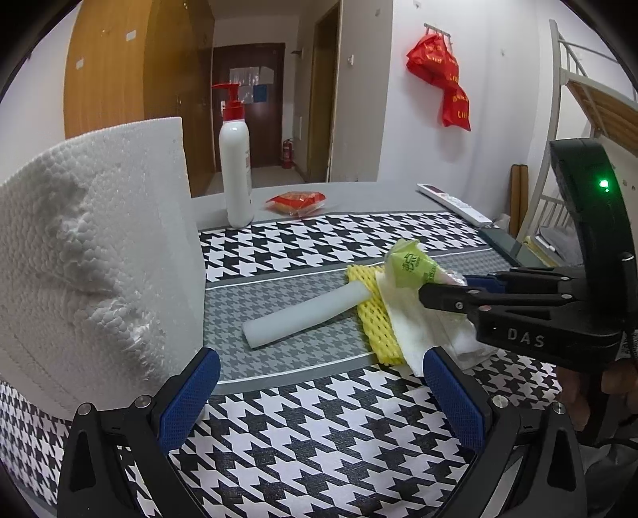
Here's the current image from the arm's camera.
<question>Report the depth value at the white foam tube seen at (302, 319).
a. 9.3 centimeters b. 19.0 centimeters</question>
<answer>b. 19.0 centimeters</answer>
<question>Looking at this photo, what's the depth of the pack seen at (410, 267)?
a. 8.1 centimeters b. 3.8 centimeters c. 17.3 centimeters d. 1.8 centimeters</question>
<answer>c. 17.3 centimeters</answer>
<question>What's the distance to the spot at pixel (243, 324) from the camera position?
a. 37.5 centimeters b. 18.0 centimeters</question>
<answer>b. 18.0 centimeters</answer>
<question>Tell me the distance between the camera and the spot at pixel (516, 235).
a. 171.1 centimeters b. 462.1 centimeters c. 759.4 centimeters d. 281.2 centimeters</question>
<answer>a. 171.1 centimeters</answer>
